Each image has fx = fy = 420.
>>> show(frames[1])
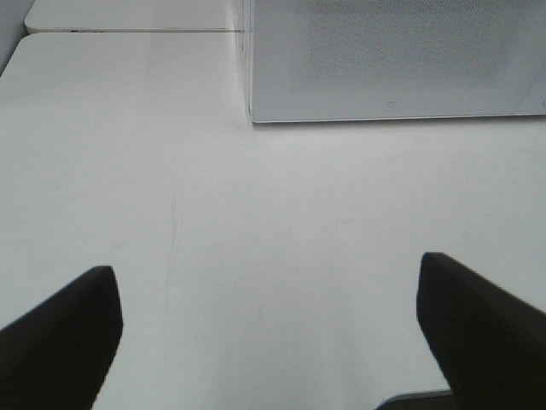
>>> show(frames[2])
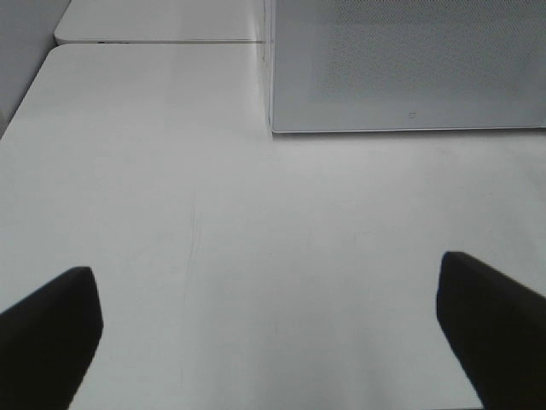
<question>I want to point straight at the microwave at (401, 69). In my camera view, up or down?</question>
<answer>up</answer>
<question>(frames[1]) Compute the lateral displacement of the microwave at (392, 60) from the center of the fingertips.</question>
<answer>14.3cm right</answer>
